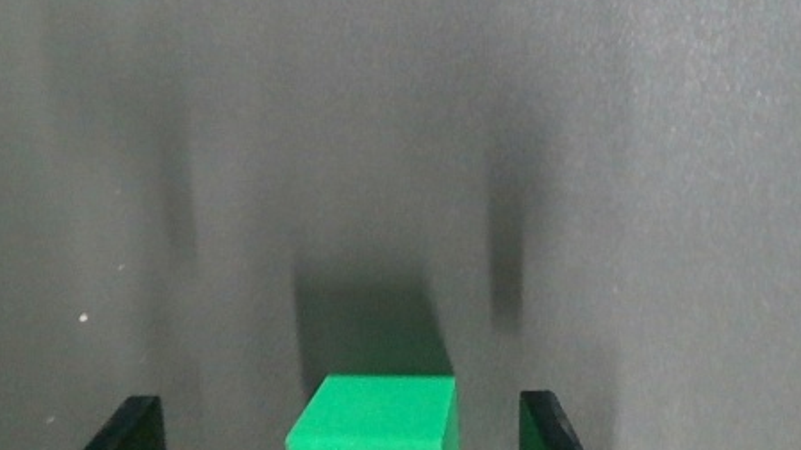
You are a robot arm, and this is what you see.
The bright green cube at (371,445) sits 2.2 cm from the gripper's fingertips.
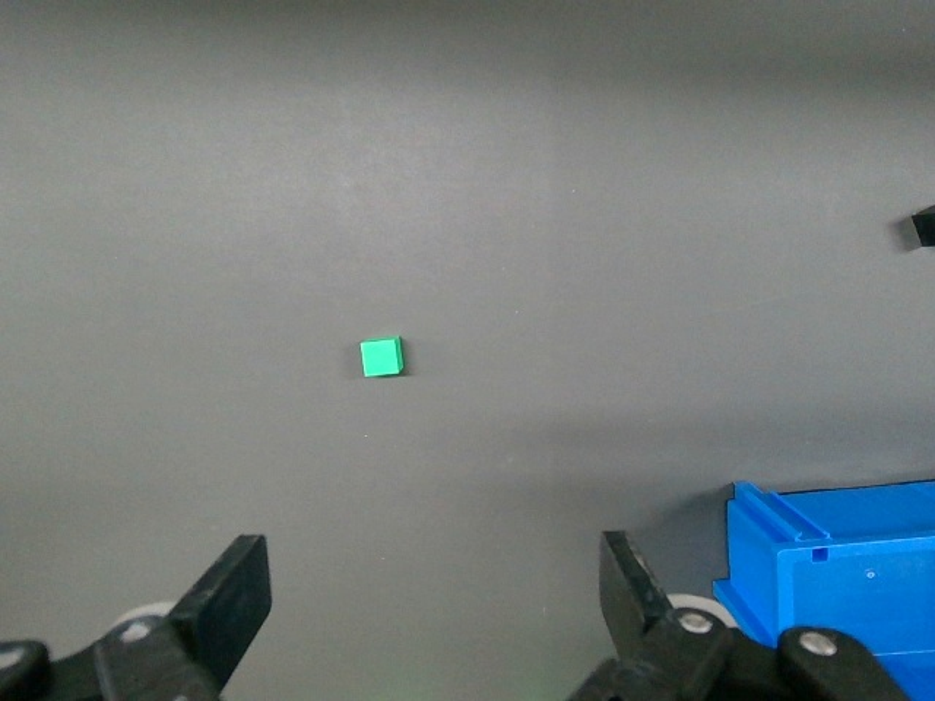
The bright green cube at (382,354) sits 43.9 cm from the gripper's fingertips.
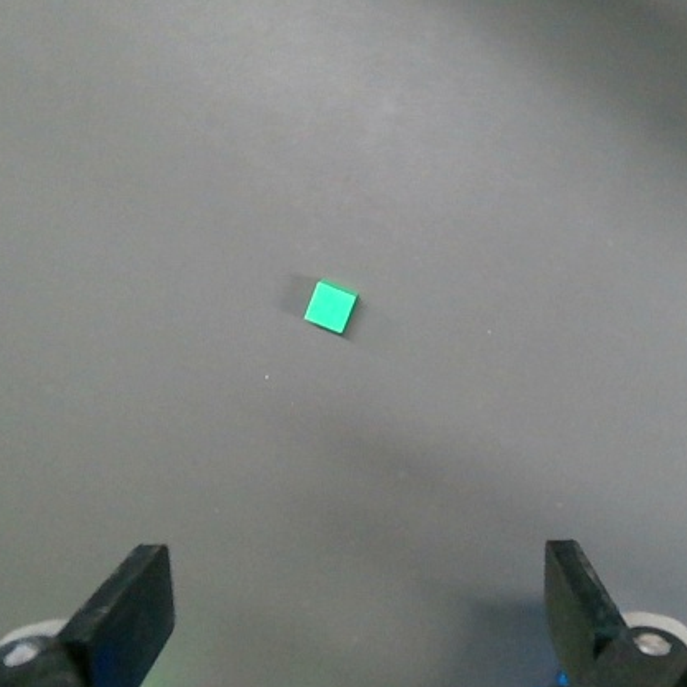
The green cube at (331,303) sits 42.8 cm from the gripper's fingertips.
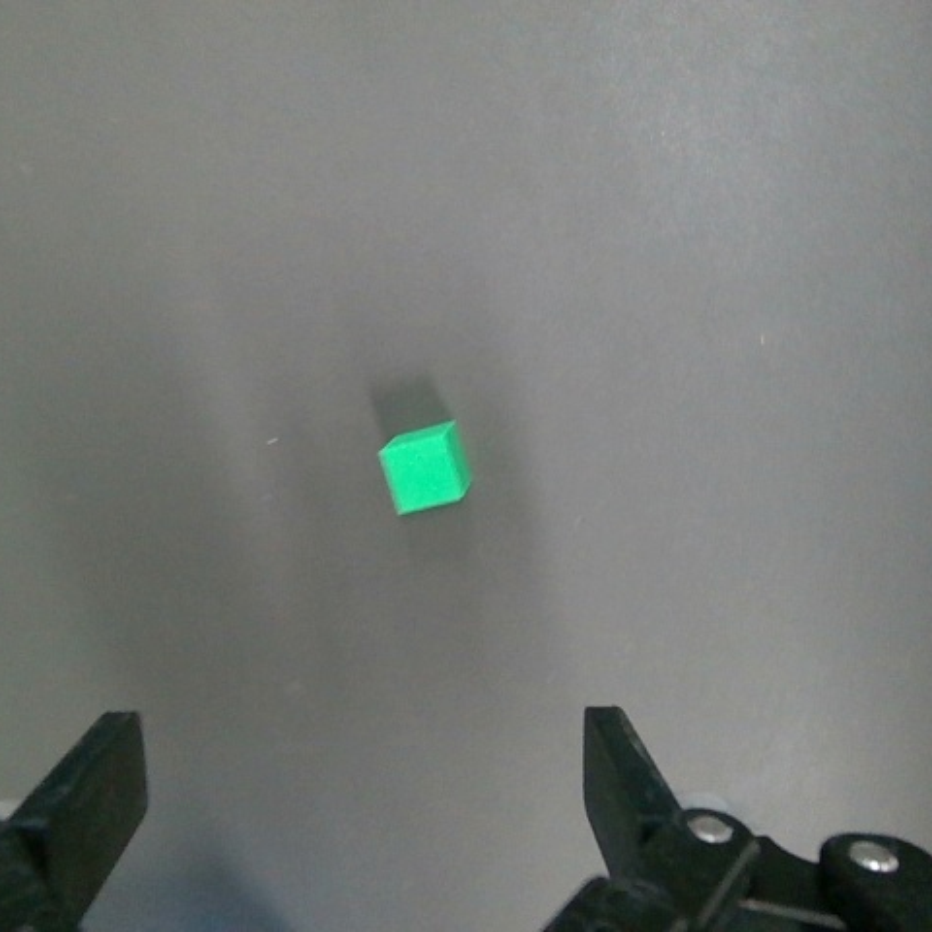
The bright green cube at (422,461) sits 24.1 cm from the gripper's fingertips.
